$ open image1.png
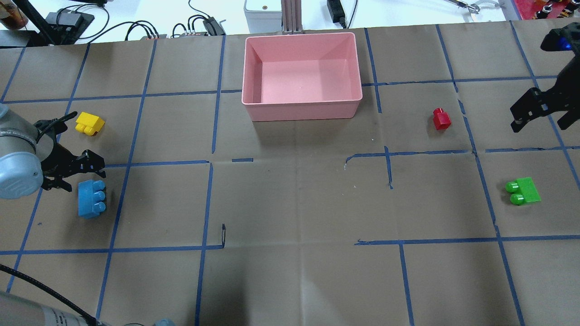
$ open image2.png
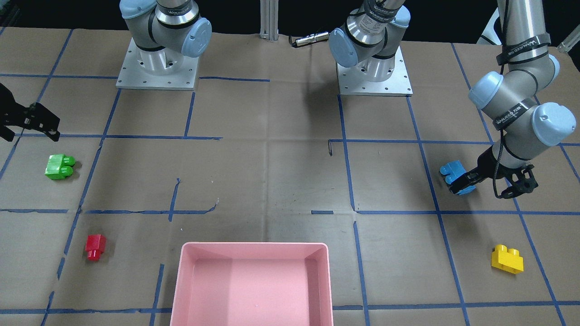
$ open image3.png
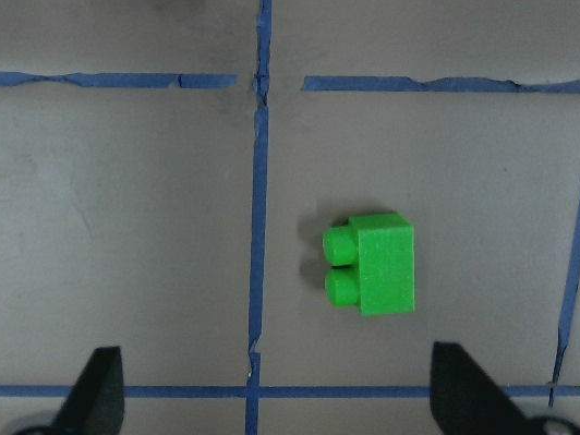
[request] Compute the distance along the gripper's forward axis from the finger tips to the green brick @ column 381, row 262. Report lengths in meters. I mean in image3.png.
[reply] Roughly 0.180 m.
